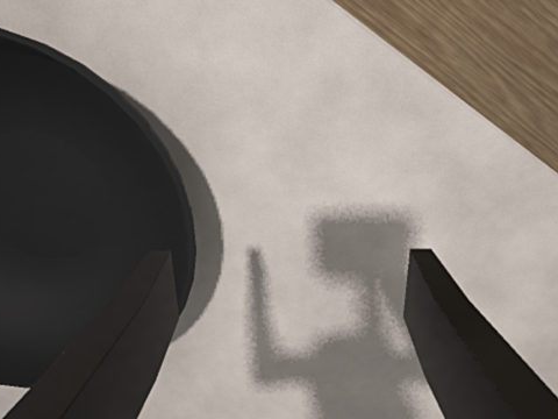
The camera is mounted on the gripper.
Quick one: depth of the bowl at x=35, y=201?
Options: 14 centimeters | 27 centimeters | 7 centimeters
27 centimeters
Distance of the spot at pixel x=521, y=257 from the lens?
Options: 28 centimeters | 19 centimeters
28 centimeters
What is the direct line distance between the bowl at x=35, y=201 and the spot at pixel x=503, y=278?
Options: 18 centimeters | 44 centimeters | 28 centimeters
28 centimeters
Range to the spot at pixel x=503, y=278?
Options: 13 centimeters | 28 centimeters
28 centimeters
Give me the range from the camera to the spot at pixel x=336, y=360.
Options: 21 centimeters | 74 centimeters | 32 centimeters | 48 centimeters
32 centimeters
